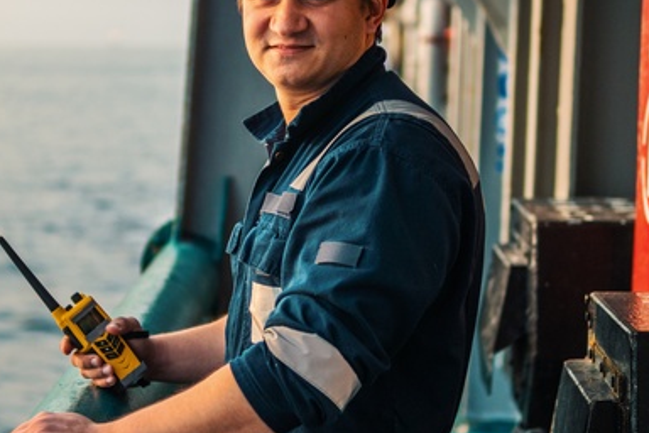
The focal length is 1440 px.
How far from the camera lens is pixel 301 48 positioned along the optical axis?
233 centimetres

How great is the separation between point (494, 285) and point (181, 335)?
1661 millimetres

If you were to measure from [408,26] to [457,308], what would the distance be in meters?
13.1

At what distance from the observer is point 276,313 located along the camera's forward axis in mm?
1989

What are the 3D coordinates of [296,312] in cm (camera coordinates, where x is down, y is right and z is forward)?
(13, -4, 196)

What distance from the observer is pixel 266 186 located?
2.43 meters

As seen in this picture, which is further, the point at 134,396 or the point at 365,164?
the point at 134,396

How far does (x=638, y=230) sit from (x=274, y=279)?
1.22 m

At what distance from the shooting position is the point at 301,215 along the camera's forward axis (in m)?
2.10

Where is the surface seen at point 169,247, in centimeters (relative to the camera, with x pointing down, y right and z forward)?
(9, -44, 409)

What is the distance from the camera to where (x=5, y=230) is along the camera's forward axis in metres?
50.7

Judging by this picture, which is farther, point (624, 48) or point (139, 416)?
point (624, 48)

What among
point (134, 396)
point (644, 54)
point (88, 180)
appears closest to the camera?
point (134, 396)

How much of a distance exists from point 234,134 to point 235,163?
86mm

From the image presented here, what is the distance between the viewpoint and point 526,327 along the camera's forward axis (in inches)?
157

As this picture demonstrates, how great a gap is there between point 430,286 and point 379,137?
0.76 feet

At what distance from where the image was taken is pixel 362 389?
220cm

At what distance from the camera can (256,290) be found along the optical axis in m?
2.31

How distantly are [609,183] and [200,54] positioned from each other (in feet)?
4.35

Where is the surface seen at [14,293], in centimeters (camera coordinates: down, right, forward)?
(216, -868, 3984)

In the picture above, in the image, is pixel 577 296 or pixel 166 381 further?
pixel 577 296

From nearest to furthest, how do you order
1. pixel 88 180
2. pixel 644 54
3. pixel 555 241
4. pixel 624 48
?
pixel 644 54 → pixel 555 241 → pixel 624 48 → pixel 88 180

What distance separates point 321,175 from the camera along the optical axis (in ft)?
6.98
